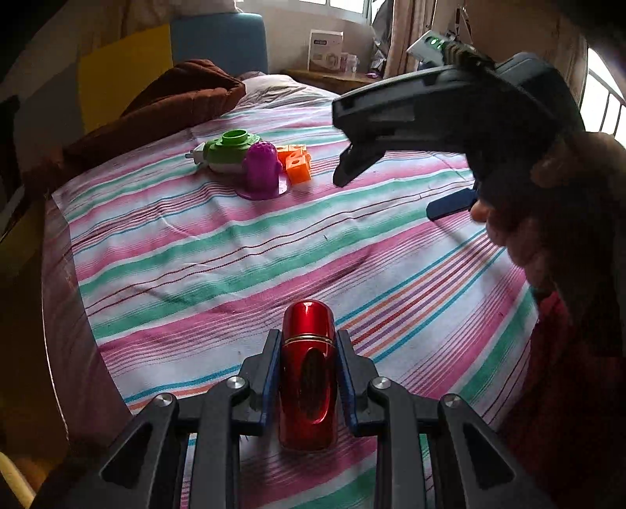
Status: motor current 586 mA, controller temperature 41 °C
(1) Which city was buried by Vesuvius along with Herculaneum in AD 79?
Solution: Pompeii
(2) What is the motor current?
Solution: 586 mA
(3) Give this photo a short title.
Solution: Gripper at Work in a Bedroom
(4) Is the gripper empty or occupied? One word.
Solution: Occupied
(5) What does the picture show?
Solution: A black gripper holds a shiny red cylindrical object above a bed with a striped cover, with some colorful plastic items on the bed and a hand holding a dark device at the right.
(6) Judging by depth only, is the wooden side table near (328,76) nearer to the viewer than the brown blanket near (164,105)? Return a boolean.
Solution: false
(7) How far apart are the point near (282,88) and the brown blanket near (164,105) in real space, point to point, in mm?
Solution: 346
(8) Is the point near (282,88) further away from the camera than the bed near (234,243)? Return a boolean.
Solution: true
